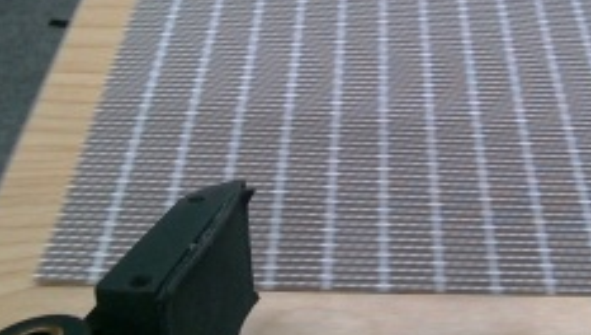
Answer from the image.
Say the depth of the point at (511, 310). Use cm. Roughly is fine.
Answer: 12 centimeters
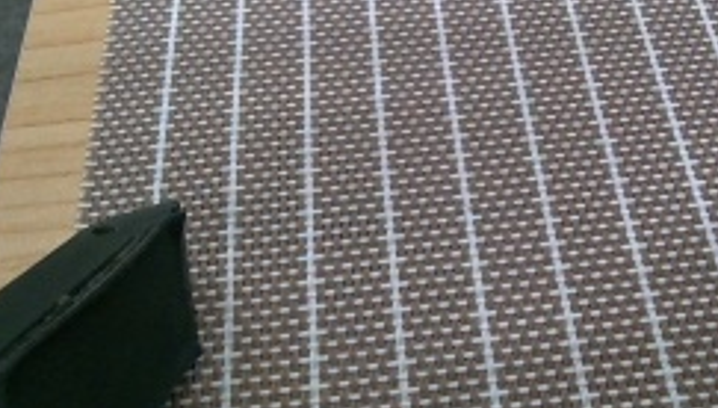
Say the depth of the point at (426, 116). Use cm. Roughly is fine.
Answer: 11 centimeters
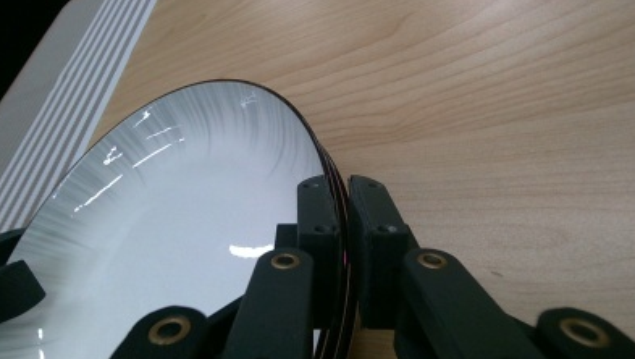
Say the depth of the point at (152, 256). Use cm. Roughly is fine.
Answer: 17 centimeters
